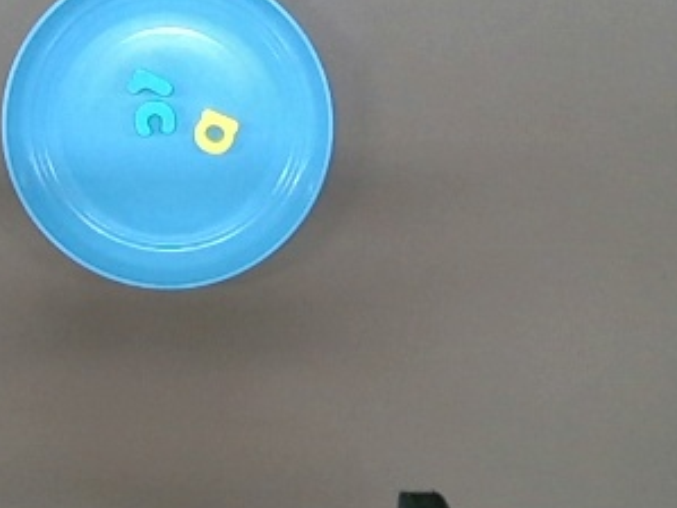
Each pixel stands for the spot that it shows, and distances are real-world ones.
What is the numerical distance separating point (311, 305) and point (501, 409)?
5.97 inches

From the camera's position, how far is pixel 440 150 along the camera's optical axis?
56.8cm

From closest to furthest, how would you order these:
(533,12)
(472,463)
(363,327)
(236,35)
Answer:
(236,35), (533,12), (363,327), (472,463)

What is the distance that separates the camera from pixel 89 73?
0.51 metres

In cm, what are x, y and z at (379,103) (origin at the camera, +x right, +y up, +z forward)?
(2.4, 9.4, 55.2)

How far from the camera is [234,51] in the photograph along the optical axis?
1.712ft

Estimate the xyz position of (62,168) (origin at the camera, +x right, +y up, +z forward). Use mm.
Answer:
(-170, 52, 521)

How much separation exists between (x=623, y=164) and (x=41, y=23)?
1.228 ft

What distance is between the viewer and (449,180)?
57.5 cm

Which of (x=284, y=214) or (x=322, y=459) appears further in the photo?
(x=322, y=459)

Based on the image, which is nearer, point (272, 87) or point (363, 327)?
point (272, 87)

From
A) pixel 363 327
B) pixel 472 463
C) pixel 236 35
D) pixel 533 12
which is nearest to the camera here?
pixel 236 35

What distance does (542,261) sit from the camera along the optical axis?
60.2 cm

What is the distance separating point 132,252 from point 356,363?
0.17 metres

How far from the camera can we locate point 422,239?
0.58 m

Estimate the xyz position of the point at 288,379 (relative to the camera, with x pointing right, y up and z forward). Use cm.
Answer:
(-3.5, -8.3, 59.7)

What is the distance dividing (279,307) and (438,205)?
0.12 meters

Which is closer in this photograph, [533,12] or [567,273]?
[533,12]

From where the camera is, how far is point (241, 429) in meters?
0.60

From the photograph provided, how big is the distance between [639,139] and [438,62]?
14.0cm

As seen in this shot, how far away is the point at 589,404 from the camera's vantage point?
638 millimetres

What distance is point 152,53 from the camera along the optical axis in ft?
1.69

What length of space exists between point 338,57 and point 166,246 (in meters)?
0.16
